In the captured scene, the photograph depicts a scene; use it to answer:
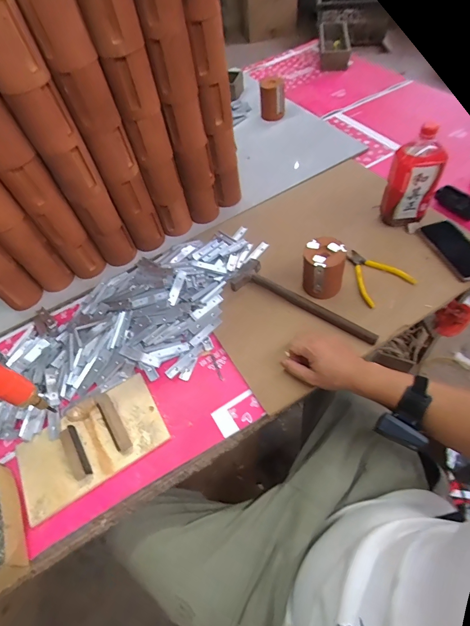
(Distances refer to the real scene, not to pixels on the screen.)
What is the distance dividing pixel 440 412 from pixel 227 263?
0.489 m

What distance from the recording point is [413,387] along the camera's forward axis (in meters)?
0.509

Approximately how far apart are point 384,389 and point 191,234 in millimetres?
653

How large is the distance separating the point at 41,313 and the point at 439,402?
30.61 inches

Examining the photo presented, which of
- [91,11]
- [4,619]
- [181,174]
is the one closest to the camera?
[91,11]

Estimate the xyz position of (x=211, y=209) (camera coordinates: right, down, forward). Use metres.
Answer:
(-0.057, -0.253, 0.827)

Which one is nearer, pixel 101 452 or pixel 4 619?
pixel 101 452

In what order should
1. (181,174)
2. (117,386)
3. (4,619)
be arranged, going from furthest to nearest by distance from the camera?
(4,619) → (181,174) → (117,386)

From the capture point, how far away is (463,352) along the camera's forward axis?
119.9 cm

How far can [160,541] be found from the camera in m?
0.535

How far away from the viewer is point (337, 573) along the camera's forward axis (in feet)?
1.320

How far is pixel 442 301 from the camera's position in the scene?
645mm

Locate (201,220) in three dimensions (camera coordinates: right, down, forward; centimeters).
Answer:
(-8.1, -22.8, 83.0)

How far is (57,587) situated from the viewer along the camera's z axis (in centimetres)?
97.0

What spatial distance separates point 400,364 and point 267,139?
77.1cm

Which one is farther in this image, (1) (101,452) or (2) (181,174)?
(2) (181,174)

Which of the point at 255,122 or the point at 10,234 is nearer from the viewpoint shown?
the point at 10,234

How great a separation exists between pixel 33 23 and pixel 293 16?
2.306 metres

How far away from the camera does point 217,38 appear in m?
0.577

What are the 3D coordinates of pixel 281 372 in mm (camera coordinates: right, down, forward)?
(84, 109, 616)

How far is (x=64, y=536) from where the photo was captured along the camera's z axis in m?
0.510

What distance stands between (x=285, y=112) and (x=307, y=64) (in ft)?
0.980

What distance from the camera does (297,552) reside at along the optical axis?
48.4 centimetres
